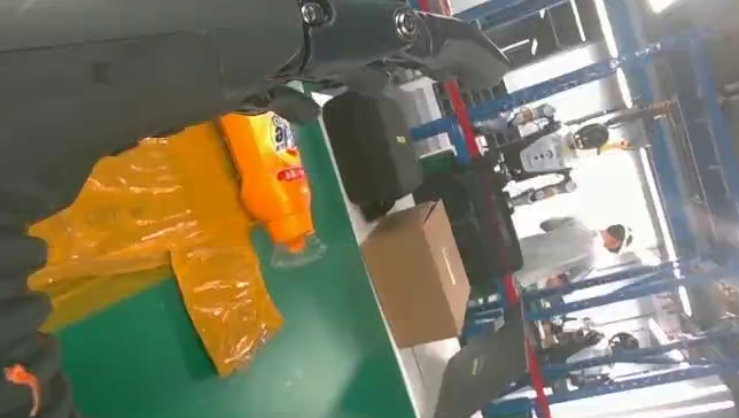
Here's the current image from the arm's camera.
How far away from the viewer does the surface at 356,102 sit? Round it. Roughly 0.9 m
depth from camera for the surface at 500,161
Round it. Roughly 2.6 m
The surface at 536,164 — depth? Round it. Roughly 2.5 m
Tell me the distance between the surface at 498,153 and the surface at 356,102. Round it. Roughly 1.9 m
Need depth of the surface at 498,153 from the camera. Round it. Roughly 2.6 m
